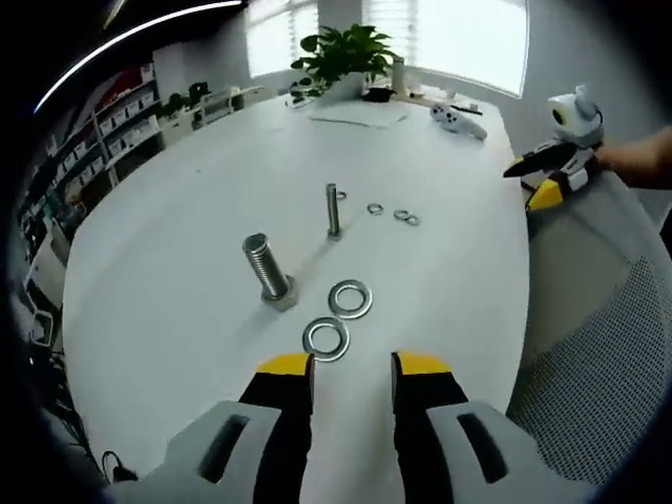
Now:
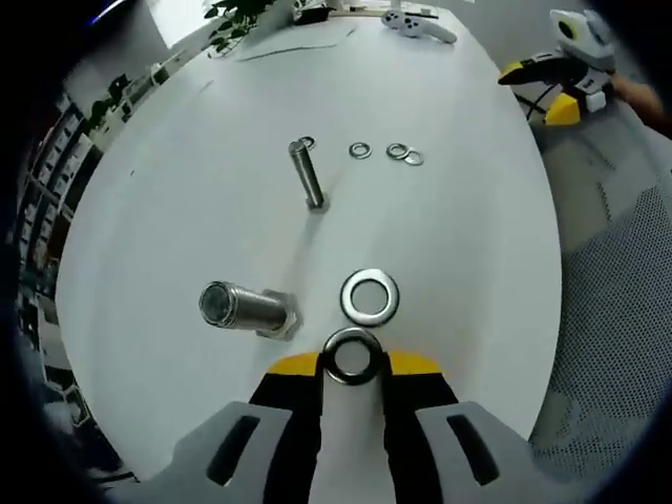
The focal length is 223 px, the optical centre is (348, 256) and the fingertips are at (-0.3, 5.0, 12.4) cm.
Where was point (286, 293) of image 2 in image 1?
[293, 277]
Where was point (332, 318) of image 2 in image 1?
[319, 306]
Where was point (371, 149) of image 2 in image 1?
[383, 210]
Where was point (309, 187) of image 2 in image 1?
[332, 218]
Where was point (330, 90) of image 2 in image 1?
[369, 162]
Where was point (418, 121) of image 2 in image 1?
[427, 196]
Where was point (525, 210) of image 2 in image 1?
[500, 272]
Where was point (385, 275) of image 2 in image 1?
[366, 288]
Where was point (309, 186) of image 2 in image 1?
[332, 217]
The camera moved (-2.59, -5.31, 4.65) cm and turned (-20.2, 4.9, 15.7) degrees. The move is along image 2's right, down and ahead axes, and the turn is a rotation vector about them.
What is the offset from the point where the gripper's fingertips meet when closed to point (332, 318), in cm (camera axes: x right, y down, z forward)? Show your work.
Match in image 1: (319, 306)
Lens distortion: small
With the camera's turn undone = (319, 306) rotated by (20.2, -4.9, -15.7) degrees = (304, 236)
Parallax in y = 236 − 318 = -82 px
Pixels from centre = 236 − 256 = -20 px
Depth = (focal length × move down − pixels from centre × move ahead) / parallax = (223 × (-5.31) − (-20) × 4.65) / (-82) = (-1184.13 − (-93)) / (-82) = -1091.13 / (-82) = 13.3 cm
Right of the camera = (x − centre x) × depth / focal length = (332 − 348) × 13.3 / 223 = -1.0 cm
Down from the camera = (y − centre y) × depth / focal length = (318 − 256) × 13.3 / 223 = 3.7 cm
From the fingertips = (right, down, depth) − fingertips = (-1.0, 3.7, 13.3) − (-0.3, 5.0, 12.4) = (-0.7, -1.3, 0.9) cm
Between the fingers? maybe
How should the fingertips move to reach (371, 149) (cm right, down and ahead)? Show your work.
Match in image 1: (383, 210)
Lens distortion: too large to triangulate
Depth by eye ≈ 17.4 cm
Right of the camera ≈ 1.9 cm
Down from the camera ≈ -9.1 cm
From the fingertips = (right, down, depth) − fingertips = (1.9, -9.1, 17.4) − (-0.3, 5.0, 12.4) = (2.2, -14.1, 5.0) cm
Between the fingers? no
